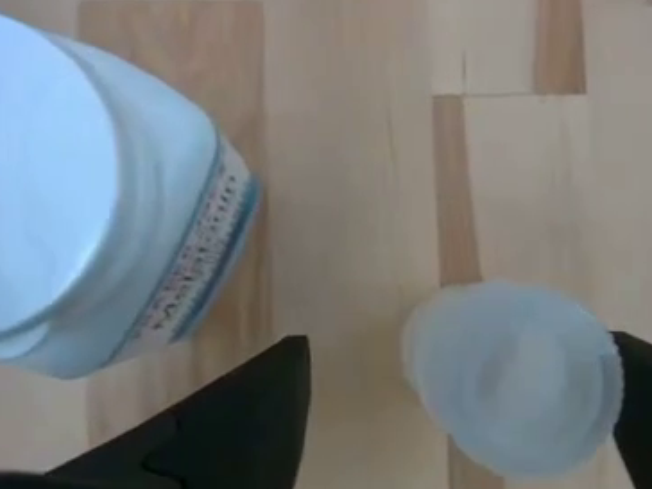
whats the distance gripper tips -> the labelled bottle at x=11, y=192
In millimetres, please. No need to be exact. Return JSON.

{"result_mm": 75}

